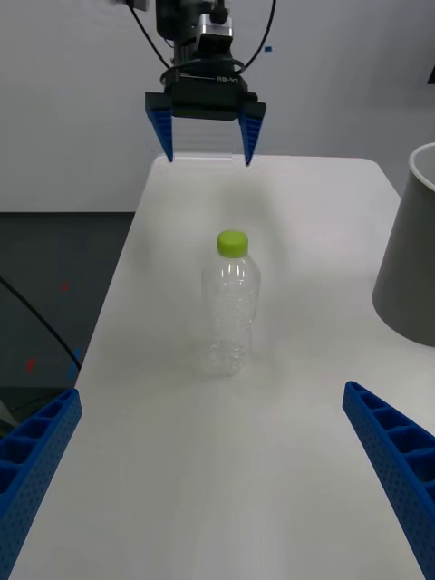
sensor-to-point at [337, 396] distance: 0.43 m.
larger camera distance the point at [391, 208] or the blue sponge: Not in frame.
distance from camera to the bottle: 0.36 m.
